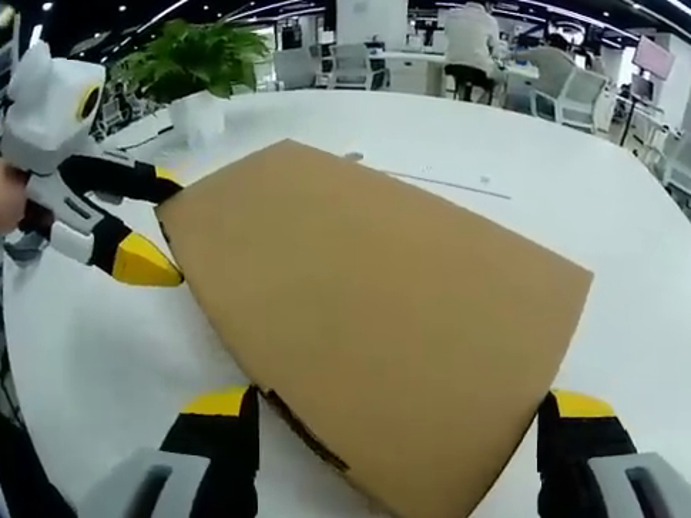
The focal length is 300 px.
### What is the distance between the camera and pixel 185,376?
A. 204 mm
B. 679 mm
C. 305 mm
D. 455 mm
A

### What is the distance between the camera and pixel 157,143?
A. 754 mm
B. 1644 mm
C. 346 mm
A

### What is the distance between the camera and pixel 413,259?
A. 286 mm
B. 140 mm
B

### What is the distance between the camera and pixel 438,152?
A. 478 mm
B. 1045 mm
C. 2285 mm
A

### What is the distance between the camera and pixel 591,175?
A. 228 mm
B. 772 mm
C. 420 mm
C

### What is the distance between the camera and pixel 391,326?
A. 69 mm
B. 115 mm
B

